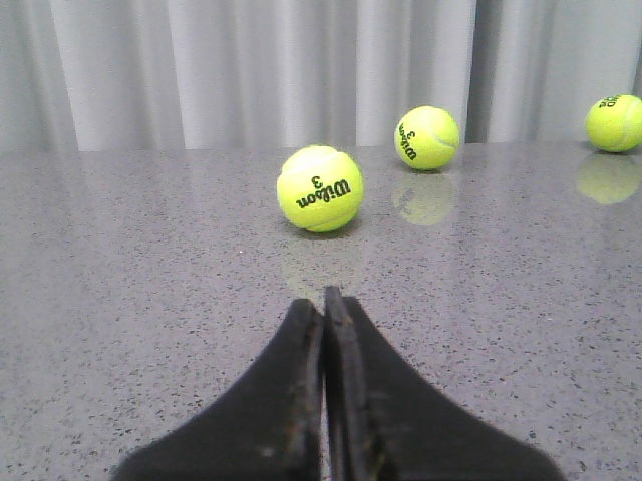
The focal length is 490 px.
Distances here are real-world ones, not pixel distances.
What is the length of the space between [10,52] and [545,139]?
0.715 meters

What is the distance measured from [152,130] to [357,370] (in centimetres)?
65.4

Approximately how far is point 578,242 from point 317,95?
39.5 centimetres

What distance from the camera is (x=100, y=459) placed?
196 millimetres

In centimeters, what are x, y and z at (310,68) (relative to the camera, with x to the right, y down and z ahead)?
(-1.5, -19.3, 63.6)

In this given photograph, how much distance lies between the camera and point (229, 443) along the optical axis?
62 mm

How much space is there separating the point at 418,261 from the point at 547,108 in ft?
1.439

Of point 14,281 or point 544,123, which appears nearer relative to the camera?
point 14,281

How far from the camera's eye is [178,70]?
2.033 ft

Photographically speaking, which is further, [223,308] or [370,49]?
[370,49]

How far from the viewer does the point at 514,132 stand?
26.06 inches

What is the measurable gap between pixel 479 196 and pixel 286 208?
19.2 cm

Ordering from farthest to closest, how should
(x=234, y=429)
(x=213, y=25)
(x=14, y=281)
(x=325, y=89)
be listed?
(x=325, y=89), (x=213, y=25), (x=14, y=281), (x=234, y=429)

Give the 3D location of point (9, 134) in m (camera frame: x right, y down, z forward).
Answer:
(-0.428, -0.114, 0.679)

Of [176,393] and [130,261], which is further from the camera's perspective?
[130,261]

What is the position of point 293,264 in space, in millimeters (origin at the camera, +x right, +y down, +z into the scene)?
(-20, 32, 345)

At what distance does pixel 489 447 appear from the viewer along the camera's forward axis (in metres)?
0.062

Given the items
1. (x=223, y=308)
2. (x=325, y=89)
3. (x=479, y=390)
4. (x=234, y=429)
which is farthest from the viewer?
(x=325, y=89)

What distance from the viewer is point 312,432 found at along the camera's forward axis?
0.071 meters

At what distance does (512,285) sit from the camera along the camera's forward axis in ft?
1.012

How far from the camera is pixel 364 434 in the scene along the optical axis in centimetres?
7.0

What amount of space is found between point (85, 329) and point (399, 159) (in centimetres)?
40.7

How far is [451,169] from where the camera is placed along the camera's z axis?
0.545 metres
